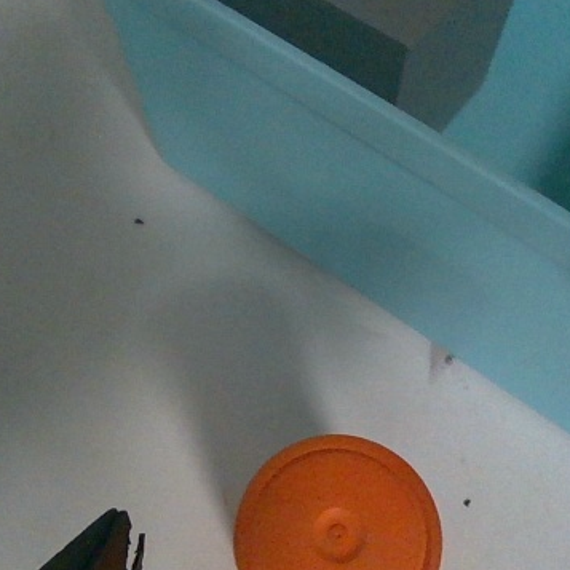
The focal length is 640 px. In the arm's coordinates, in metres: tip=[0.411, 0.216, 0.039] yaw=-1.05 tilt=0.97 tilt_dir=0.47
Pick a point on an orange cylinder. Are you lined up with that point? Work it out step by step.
Orange cylinder: pixel (340, 538)
Going straight down, the gripper lands at: (331, 556)
Error right in the picture ≈ 0.001 m
Error up in the picture ≈ 0.004 m
Picture right, in the arm's axes = (cos(yaw), sin(yaw)) = (cos(-1.05), sin(-1.05)) = (0.498, -0.867)
Picture up, in the arm's axes = (-sin(yaw), cos(yaw)) = (0.867, 0.498)
Move = error right · picture right + error up · picture up = 0.001 · (0.498, -0.867) + 0.004 · (0.867, 0.498) = (0.004, 0.001) m
New position = tip + move = (0.411, 0.216) + (0.004, 0.001) = (0.415, 0.217) m
Length of the move = √(0.004² + 0.001²) = 0.004 m
Lined up (within 0.02 m)? 0.004 < 0.02, so yes
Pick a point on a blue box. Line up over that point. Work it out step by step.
Blue box: pixel (486, 288)
Going straight down, the gripper lands at: (331, 556)
Error right in the picture ≈ 0.049 m
Error up in the picture ≈ 0.084 m
Picture right, in the arm's axes = (cos(yaw), sin(yaw)) = (cos(-1.05), sin(-1.05)) = (0.498, -0.867)
Picture up, in the arm's axes = (-sin(yaw), cos(yaw)) = (0.867, 0.498)
Move = error right · picture right + error up · picture up = 0.049 · (0.498, -0.867) + 0.084 · (0.867, 0.498) = (0.097, -0.001) m
New position = tip + move = (0.411, 0.216) + (0.097, -0.001) = (0.508, 0.215) m
Length of the move = √(0.097² + (-0.001)²) = 0.097 m
Already lined up (within 0.02 m)? 0.097 ≥ 0.02, so no
